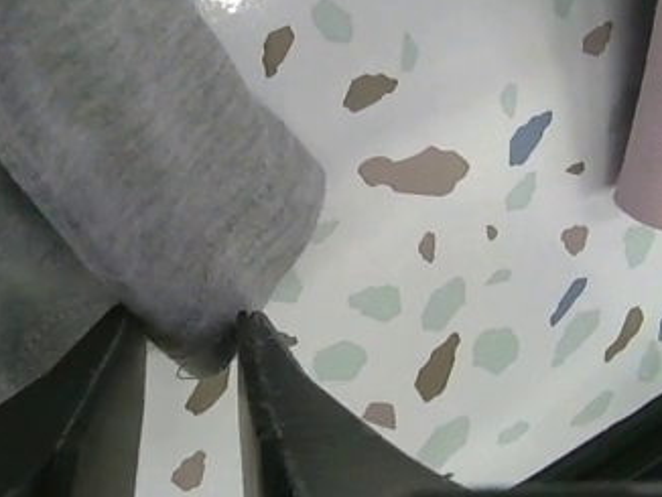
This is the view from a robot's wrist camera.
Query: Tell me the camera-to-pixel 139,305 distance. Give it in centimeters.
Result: 13.8cm.
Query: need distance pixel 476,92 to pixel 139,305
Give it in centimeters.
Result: 9.5cm.
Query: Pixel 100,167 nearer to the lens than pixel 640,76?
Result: Yes.
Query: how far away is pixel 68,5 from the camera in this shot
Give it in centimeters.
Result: 11.3cm.
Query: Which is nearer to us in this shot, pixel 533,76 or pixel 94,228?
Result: Pixel 94,228.
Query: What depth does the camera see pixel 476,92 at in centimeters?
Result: 18.7cm.
